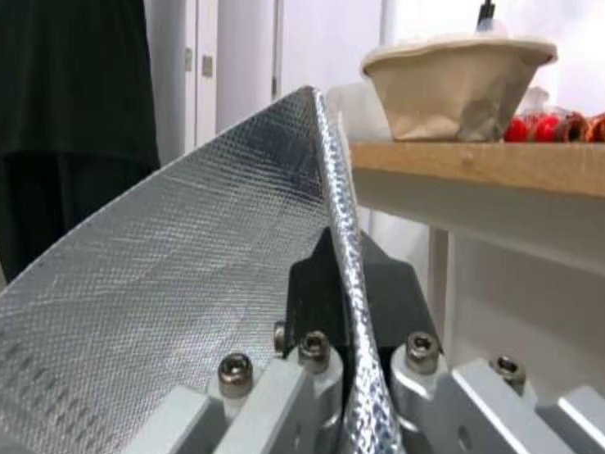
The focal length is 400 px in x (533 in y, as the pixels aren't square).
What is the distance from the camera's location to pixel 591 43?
0.79 meters

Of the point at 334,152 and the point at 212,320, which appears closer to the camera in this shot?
the point at 334,152

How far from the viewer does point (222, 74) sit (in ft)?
4.18

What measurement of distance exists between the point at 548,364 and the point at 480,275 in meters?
0.24

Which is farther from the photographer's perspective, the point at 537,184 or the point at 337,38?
the point at 337,38

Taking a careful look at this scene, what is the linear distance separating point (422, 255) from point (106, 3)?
1.04 m

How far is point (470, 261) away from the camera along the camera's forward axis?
1.13 metres

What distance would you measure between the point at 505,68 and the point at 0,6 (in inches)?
40.36

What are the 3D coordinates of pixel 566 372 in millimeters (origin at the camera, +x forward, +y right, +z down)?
(883, 601, 248)

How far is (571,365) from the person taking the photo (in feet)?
2.87

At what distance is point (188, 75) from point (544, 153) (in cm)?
102.1

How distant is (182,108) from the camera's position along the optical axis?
3.673ft

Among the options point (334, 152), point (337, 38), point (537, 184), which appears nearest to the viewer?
point (334, 152)

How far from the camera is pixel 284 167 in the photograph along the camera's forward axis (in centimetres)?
18.6

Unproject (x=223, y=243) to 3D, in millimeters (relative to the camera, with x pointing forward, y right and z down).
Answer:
(187, -37, 6)

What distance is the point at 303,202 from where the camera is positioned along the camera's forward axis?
0.19m

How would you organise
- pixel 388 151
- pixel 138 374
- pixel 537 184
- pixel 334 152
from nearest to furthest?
pixel 334 152 < pixel 138 374 < pixel 537 184 < pixel 388 151

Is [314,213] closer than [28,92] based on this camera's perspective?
Yes

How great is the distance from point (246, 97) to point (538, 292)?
0.94m

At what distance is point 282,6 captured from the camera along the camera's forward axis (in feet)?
4.36

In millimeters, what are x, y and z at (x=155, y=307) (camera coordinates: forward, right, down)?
(184, -68, 28)

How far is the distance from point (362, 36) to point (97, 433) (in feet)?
4.68

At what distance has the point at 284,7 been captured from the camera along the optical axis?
133.5cm
